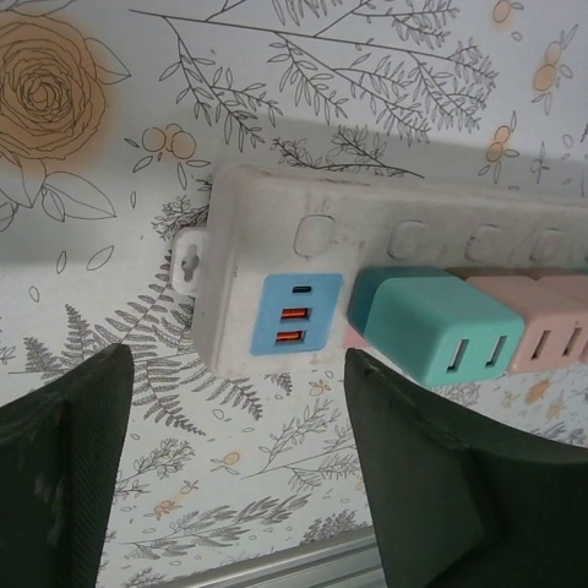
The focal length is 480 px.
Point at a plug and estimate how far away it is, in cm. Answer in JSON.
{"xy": [435, 325], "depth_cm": 14.9}
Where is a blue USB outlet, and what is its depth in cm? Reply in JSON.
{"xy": [299, 303], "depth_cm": 17.9}
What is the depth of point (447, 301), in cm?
16.0
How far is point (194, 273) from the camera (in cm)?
18.3
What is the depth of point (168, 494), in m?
0.24
